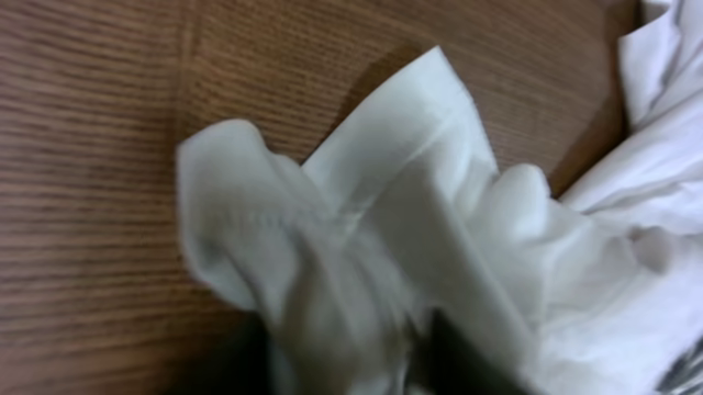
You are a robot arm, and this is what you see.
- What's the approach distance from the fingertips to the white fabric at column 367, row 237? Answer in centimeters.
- 1.7 centimeters
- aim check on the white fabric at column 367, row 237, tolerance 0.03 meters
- yes
